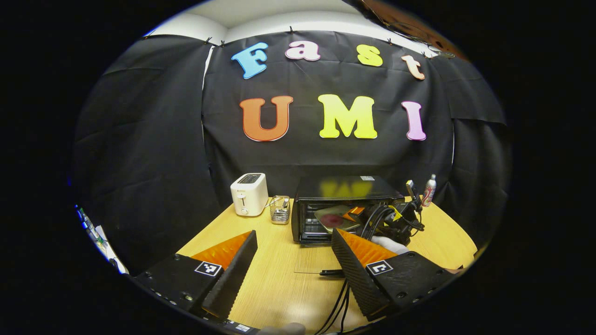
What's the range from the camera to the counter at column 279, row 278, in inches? 10.7
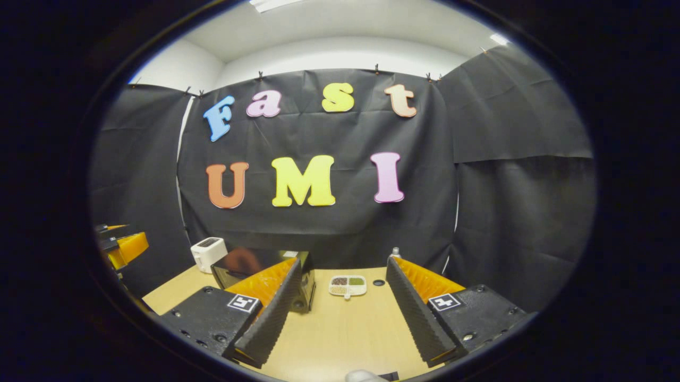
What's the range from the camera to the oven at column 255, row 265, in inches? 19.0
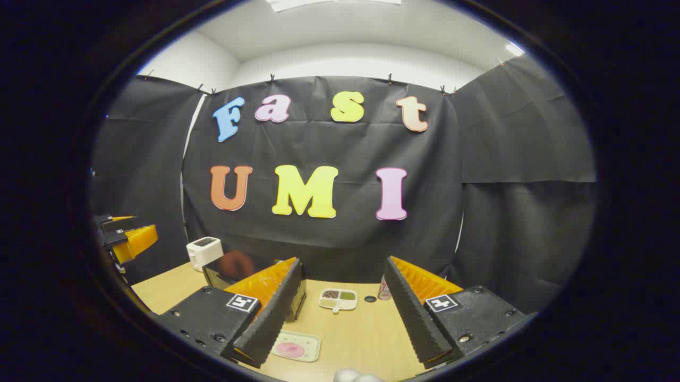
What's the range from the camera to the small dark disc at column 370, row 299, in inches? 24.0
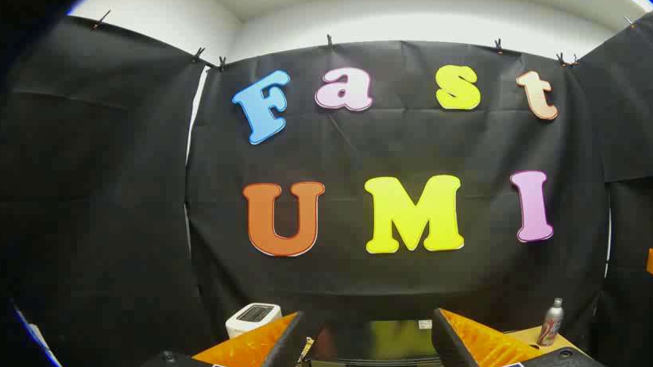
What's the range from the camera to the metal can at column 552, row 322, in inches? 13.7
